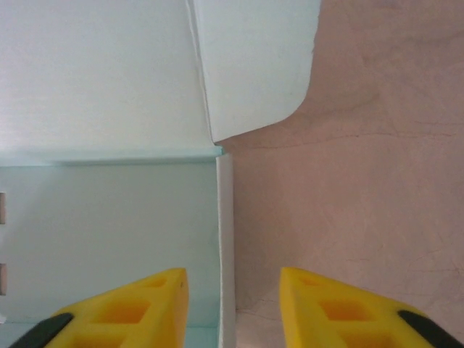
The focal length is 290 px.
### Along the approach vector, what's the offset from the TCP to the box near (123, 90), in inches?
4.4 inches

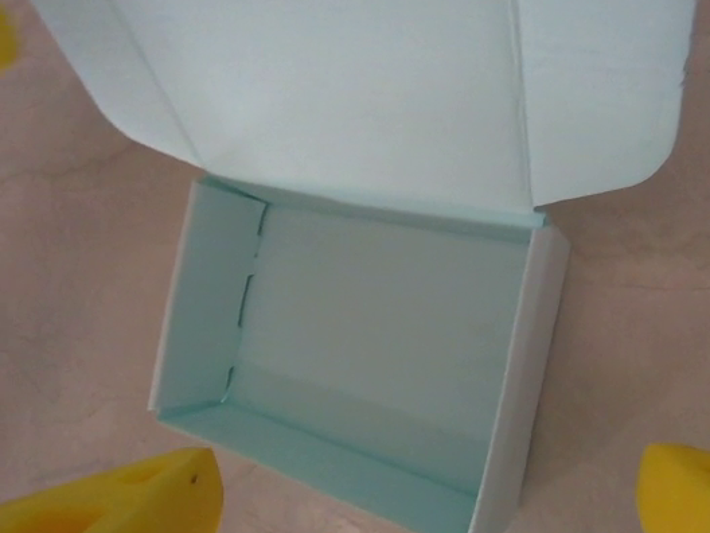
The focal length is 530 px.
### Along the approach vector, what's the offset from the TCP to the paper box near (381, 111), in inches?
3.9 inches

